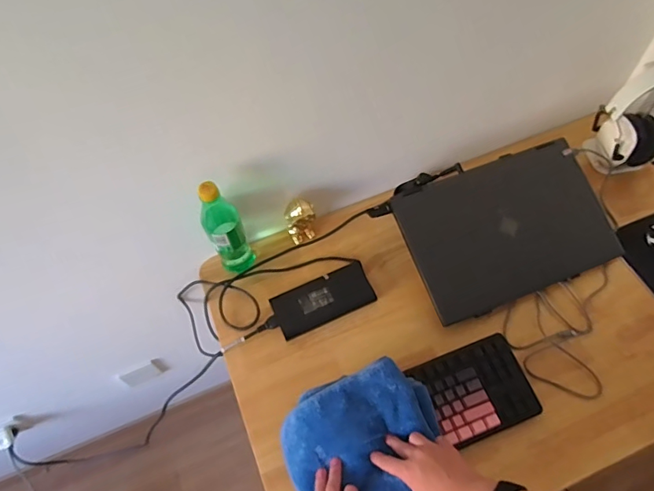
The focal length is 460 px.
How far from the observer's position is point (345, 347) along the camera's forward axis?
31.62 inches

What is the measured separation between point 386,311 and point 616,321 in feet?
1.305

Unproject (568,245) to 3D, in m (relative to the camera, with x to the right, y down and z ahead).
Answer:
(0.447, 0.001, 0.857)

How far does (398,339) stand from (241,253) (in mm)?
323

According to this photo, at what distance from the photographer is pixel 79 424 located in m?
1.399

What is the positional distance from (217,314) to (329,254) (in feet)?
0.788

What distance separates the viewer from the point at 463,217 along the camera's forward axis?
2.790 ft

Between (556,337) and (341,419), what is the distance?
413 millimetres

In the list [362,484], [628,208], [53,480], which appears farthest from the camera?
[53,480]

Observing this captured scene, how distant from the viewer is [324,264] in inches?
35.11

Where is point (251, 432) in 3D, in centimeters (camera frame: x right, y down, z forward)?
(-12.0, 29.8, 73.9)

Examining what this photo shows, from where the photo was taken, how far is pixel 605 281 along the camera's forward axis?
0.843 meters

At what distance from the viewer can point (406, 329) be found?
802 mm

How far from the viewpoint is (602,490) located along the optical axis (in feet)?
4.176

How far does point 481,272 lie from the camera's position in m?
0.840

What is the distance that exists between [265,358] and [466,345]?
0.339 m

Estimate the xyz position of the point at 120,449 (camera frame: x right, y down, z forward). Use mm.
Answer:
(-617, 608, 1382)

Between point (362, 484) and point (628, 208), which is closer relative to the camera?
point (362, 484)

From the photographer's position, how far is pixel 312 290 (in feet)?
2.772

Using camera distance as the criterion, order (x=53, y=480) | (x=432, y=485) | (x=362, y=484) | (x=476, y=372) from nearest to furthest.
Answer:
(x=432, y=485) → (x=362, y=484) → (x=476, y=372) → (x=53, y=480)

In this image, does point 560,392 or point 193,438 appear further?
point 193,438

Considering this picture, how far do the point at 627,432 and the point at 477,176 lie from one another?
47.6cm

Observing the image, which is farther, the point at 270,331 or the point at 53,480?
the point at 53,480
